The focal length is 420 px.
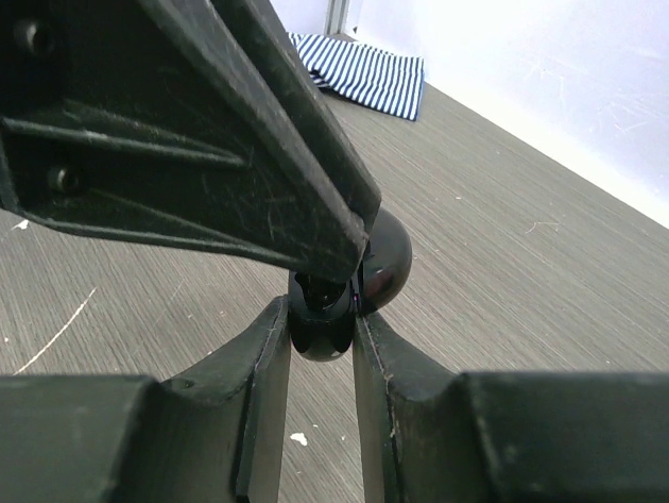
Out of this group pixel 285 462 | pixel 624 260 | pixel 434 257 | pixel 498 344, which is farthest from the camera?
pixel 624 260

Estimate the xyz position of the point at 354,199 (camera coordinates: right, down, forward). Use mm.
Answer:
(5, -14, 113)

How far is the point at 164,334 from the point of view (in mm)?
283

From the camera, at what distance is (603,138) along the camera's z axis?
1.810ft

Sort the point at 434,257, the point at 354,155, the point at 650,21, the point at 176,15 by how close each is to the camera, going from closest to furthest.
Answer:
the point at 176,15, the point at 354,155, the point at 434,257, the point at 650,21

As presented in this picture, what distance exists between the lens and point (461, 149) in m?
0.553

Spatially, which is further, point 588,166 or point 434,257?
point 588,166

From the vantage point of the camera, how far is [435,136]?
566 mm

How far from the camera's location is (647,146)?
518 mm

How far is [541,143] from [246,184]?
0.615 m

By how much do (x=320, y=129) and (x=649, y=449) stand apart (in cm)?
9.1

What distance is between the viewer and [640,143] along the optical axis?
0.522 meters

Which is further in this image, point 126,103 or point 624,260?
point 624,260

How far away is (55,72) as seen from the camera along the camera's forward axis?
0.082 m

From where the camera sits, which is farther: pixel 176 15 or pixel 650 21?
pixel 650 21

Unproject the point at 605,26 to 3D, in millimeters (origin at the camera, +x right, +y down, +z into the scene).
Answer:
(332, -275, 515)

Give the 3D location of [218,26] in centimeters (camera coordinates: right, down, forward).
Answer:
(-2.2, -4.3, 8.0)

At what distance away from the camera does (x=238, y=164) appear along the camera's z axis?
89 millimetres

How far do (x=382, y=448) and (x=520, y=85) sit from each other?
667 mm

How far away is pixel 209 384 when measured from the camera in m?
0.073

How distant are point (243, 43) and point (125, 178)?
1.64 inches

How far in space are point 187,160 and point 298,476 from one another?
20.7 centimetres

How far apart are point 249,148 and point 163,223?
1.21 inches
